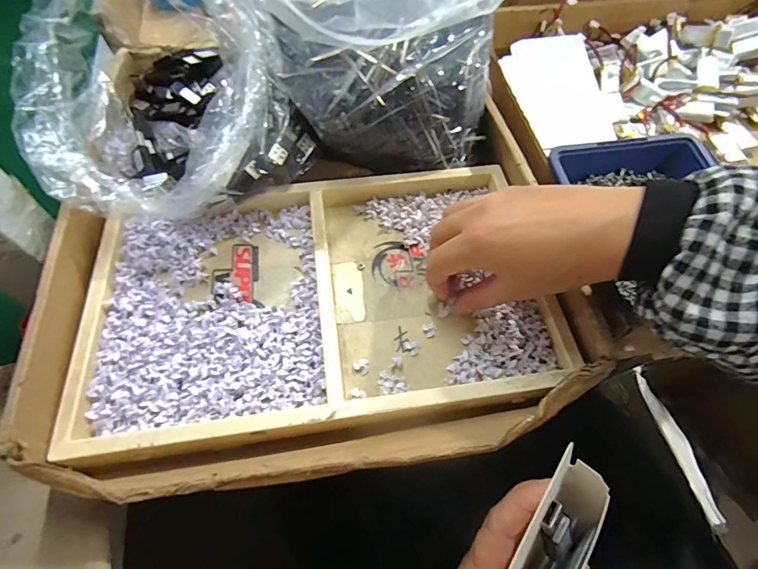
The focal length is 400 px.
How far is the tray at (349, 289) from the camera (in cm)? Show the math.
Opposite edges: (50, 437), (581, 356)
Physical size ≈ 39.4 cm
Size in pixels = √((581 - 50)² + (437 - 356)²) = 537 px
Depth = focal length × physical size / size in pixels = 400 × 39.4 / 537 = 29.3 cm
